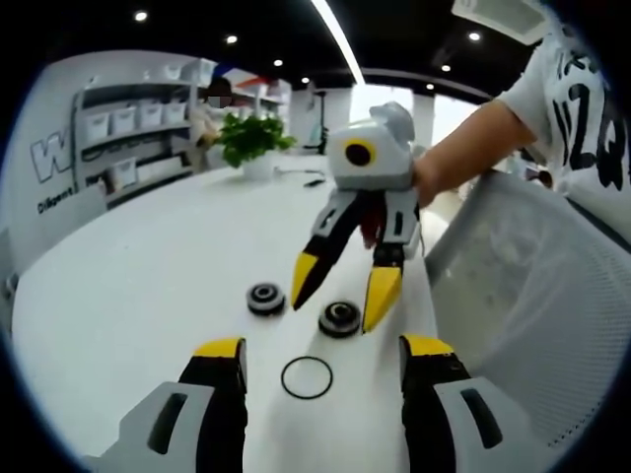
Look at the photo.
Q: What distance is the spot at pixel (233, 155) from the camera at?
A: Depth: 0.757 meters.
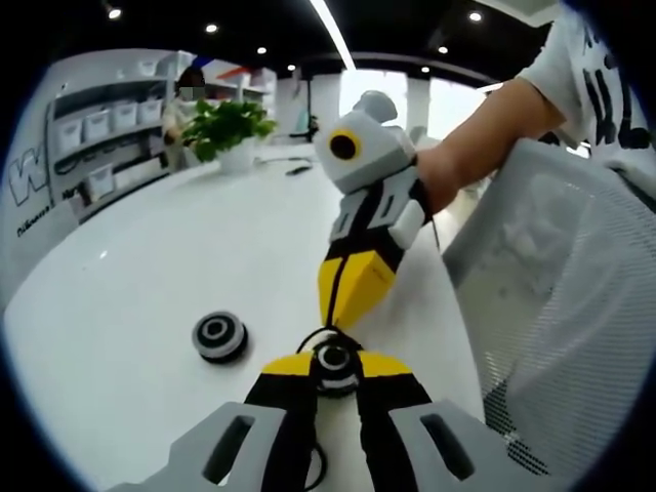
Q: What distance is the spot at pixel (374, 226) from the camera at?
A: Depth: 0.142 meters.
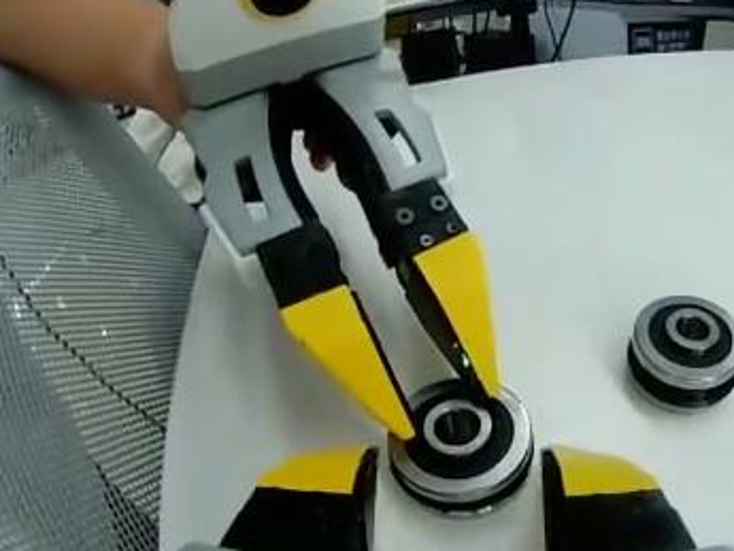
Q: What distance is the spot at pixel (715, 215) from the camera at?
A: Depth: 0.196 meters.
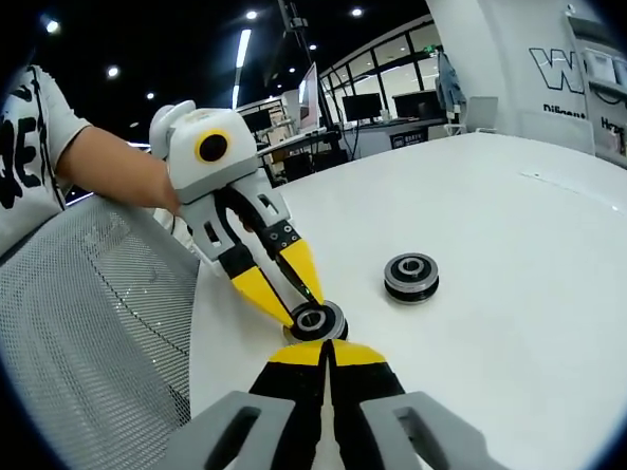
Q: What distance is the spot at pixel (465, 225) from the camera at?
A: Depth: 0.208 meters.
